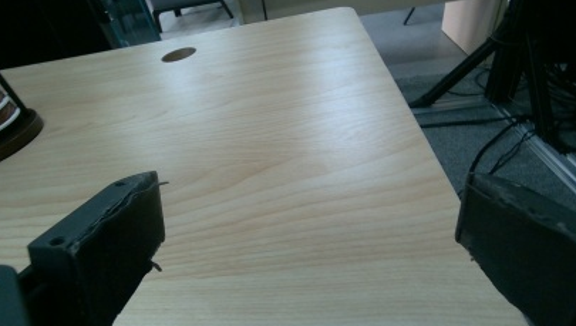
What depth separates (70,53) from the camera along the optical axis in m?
1.323

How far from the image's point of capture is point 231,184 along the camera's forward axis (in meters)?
0.203

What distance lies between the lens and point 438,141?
117.1cm

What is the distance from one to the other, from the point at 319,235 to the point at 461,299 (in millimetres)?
67

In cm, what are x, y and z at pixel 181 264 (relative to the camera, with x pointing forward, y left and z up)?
(16.1, 5.6, -5.3)

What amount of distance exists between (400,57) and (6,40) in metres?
1.844

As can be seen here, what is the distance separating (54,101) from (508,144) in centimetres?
127.5

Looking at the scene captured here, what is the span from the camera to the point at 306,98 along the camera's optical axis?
27.2 centimetres

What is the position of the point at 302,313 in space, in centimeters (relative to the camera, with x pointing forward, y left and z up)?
(13.2, -0.6, -6.5)

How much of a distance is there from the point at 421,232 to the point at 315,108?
0.453ft

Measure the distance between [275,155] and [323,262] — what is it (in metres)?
0.091

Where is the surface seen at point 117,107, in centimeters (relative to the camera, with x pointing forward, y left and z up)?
(32.8, 18.3, 6.0)

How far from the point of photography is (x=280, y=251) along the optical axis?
158 millimetres

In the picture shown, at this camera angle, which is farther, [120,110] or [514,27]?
[514,27]

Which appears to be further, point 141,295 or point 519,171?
point 519,171

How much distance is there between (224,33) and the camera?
0.468m

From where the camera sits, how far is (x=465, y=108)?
4.216 feet

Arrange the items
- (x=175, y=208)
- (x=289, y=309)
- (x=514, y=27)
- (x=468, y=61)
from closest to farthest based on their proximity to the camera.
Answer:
(x=289, y=309), (x=175, y=208), (x=514, y=27), (x=468, y=61)

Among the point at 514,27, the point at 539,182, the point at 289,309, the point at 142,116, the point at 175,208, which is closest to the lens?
the point at 289,309

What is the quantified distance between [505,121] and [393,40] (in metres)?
1.031

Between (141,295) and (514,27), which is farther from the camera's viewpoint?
(514,27)

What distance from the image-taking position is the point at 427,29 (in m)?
2.041

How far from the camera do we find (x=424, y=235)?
0.151 m
